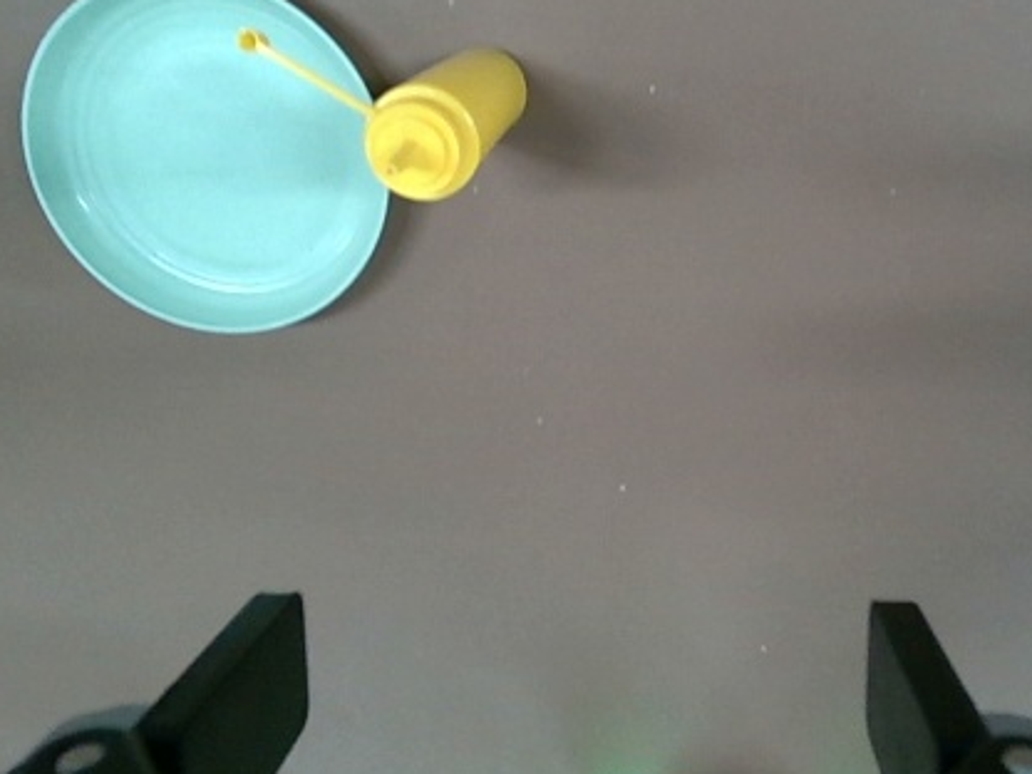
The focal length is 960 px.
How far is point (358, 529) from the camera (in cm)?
61.5
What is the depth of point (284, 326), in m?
0.54
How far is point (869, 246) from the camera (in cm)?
54.0
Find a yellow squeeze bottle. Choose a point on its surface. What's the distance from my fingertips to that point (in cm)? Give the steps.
Where the fingertips would meet: at (595, 622), depth ~ 16.4 cm
Yellow squeeze bottle: at (435, 125), depth ~ 37.6 cm
Forward = object depth - fingertip depth = 37.6 - 16.4 = 21.2 cm
Right of the fingertips ~ -7.7 cm
Down from the fingertips ~ -11.7 cm
Distance = sqrt(forward**2 + right**2 + down**2) = sqrt(21.2**2 + (-7.7)**2 + (-11.7)**2) = 25.4 cm
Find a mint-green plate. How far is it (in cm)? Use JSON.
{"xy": [202, 179], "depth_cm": 53.6}
